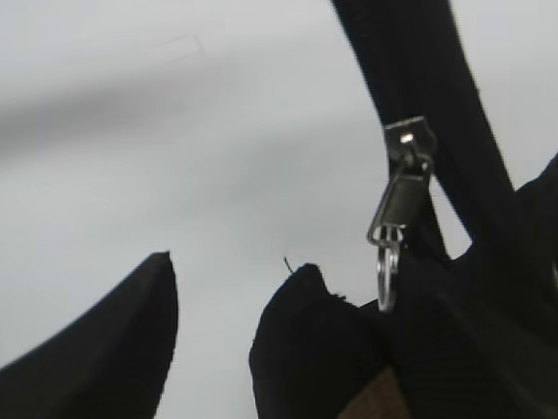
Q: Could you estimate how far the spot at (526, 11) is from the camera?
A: 40.6 cm
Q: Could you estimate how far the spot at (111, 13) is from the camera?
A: 47.8 cm
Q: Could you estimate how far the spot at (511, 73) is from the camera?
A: 38.2 cm
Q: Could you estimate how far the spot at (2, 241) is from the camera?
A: 38.2 cm
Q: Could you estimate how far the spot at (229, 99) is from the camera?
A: 41.3 cm
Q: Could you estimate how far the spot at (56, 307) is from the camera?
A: 35.1 cm
